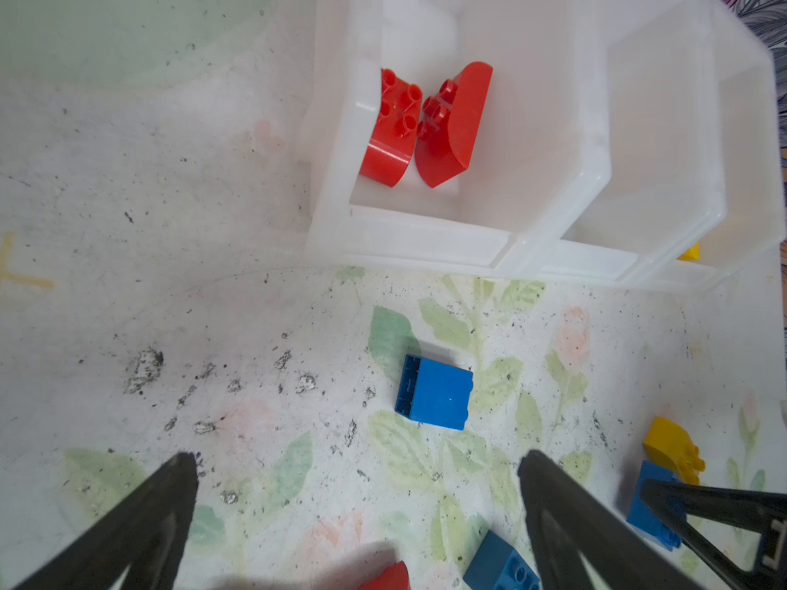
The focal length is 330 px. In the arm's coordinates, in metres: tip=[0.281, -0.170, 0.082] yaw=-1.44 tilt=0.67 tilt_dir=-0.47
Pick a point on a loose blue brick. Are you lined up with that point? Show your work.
Loose blue brick: pixel (433, 392)
Spot straight below the gripper: (301, 407)
Error right in the picture: about 0.068 m
Error up in the picture: about 0.002 m
Picture right, in the arm's axes = (cos(yaw), sin(yaw)) = (cos(-1.44), sin(-1.44)) = (0.130, -0.991)
Picture up, in the arm's axes = (-sin(yaw), cos(yaw)) = (0.991, 0.130)
Move = error right * picture right + error up * picture up = 0.068 * (0.130, -0.991) + 0.002 * (0.991, 0.130) = (0.011, -0.067) m
New position = tip + move = (0.281, -0.170) + (0.011, -0.067) = (0.292, -0.237) m
Distance to move = sqrt(0.011^2 + (-0.067)^2) = 0.068 m
Lined up (within 0.02 m)? 0.068 >= 0.02, so no
